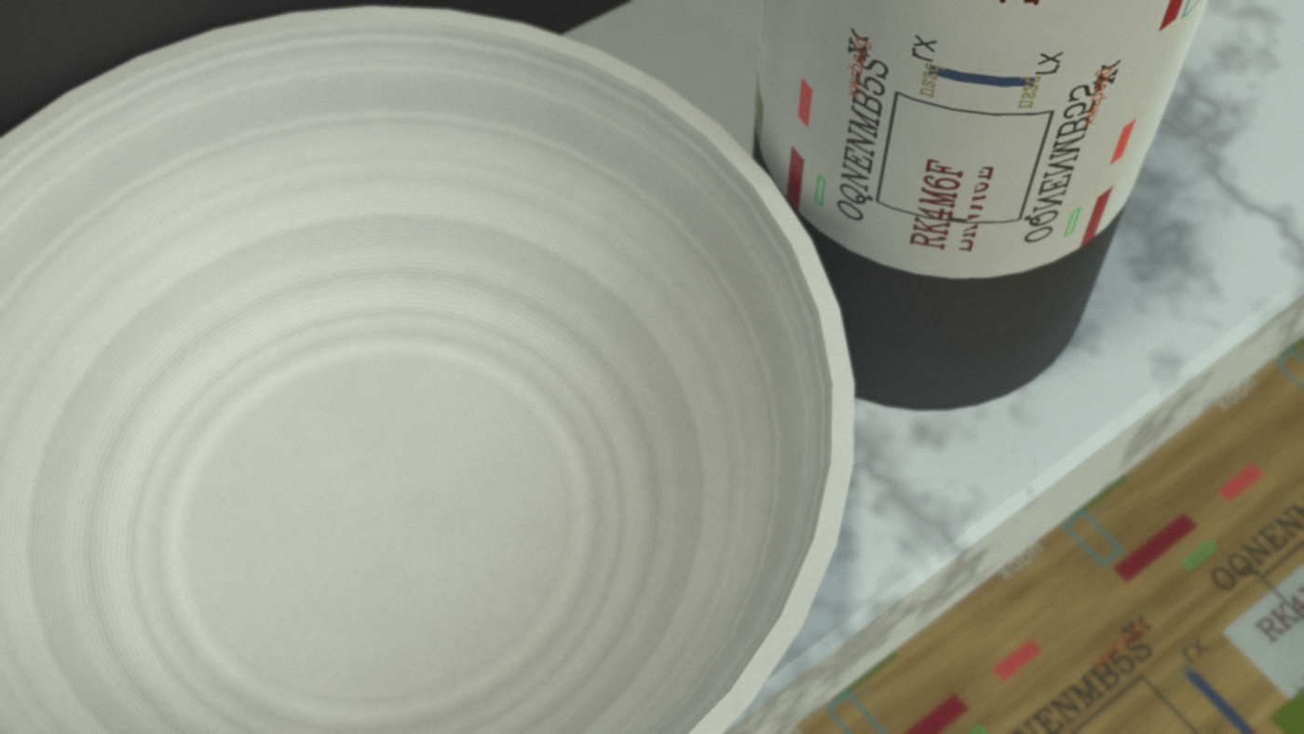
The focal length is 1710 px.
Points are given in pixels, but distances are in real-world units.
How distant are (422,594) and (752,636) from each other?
6.2 cm

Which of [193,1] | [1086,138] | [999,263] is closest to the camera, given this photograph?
[1086,138]

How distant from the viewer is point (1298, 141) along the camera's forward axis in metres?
0.31

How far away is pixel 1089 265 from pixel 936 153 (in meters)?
0.05

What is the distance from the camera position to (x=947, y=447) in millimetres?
281

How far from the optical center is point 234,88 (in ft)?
0.90

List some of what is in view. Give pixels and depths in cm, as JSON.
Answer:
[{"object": "bowl", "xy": [403, 393], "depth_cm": 28.2}]

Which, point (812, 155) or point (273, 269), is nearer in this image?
point (812, 155)

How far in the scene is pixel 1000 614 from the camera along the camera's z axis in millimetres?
1011

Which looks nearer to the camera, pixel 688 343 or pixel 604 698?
pixel 604 698

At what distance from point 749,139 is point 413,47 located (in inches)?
2.76

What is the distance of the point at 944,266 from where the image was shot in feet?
0.81

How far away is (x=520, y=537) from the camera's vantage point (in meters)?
0.27

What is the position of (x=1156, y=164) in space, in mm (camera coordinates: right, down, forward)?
(92, -37, 310)

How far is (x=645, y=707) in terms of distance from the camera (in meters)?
0.24

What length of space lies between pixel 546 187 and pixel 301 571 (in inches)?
2.88

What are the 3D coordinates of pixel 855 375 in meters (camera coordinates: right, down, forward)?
(0.033, 0.001, 0.280)

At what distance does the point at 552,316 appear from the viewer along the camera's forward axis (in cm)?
28.3
